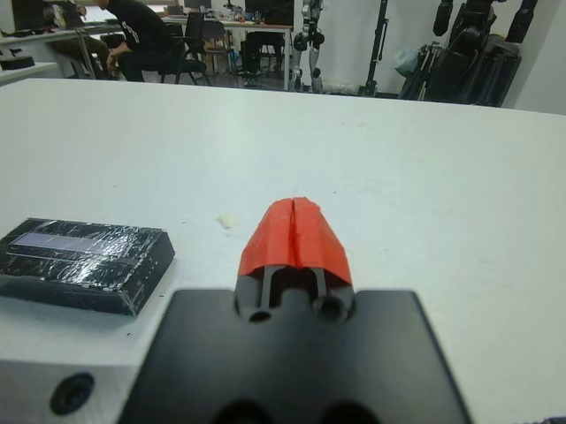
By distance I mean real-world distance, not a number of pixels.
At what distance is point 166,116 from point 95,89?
0.972 ft

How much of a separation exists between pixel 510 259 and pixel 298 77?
293.9 cm

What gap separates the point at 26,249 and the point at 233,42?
12.245 feet

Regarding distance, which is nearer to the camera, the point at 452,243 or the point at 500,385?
the point at 500,385

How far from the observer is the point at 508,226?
246 millimetres

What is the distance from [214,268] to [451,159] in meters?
0.34

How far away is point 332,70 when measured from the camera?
2836 millimetres

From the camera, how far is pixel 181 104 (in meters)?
0.52

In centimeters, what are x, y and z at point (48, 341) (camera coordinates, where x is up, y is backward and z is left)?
(-6.4, -14.7, 13.9)

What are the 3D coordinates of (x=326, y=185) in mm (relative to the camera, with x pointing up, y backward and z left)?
(48, -292, -39)

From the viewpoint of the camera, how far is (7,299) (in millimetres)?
166

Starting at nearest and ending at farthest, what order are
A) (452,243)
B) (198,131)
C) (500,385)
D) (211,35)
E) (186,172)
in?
(500,385) → (452,243) → (186,172) → (198,131) → (211,35)

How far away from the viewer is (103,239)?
7.09 inches

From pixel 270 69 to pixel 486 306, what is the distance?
3727mm

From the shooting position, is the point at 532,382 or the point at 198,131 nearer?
the point at 532,382

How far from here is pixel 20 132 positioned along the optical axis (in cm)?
39.6

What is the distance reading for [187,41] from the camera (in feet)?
7.51

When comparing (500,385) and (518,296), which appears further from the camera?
(518,296)

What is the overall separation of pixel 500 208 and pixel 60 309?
378mm

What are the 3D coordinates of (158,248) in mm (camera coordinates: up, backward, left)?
(-14, -182, 91)

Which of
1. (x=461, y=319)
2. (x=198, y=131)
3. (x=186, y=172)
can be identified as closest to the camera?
(x=461, y=319)

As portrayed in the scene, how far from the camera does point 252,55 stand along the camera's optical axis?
3.14m

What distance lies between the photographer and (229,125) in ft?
1.41
